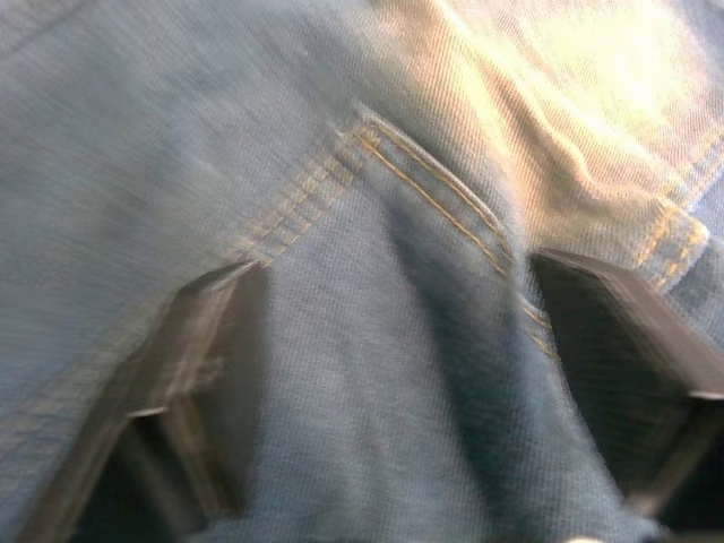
| the spot at pixel 372,394 compared to the spot at pixel 194,446, nearer | The spot at pixel 194,446. |
| depth of the spot at pixel 78,198 | 4 inches. |
| direct distance the spot at pixel 372,394–the spot at pixel 327,130 | 3 inches. |
| 3D distance between the spot at pixel 653,336 and the spot at pixel 447,31 | 4 inches. |
